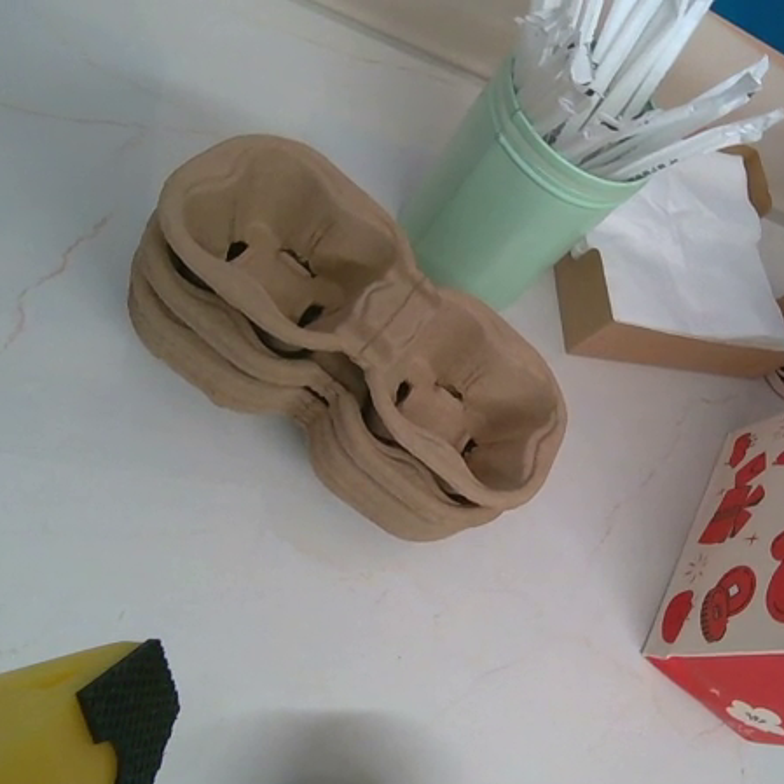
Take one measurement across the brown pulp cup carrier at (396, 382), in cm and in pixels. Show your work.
Actual span ~ 20.9 cm
Edge pixels: (162, 192), (533, 494)
Span in pixels = sqrt((533 - 162)**2 + (494 - 192)**2) = 478 px
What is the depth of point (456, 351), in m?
0.37
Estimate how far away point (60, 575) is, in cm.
32.1
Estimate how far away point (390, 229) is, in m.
0.35
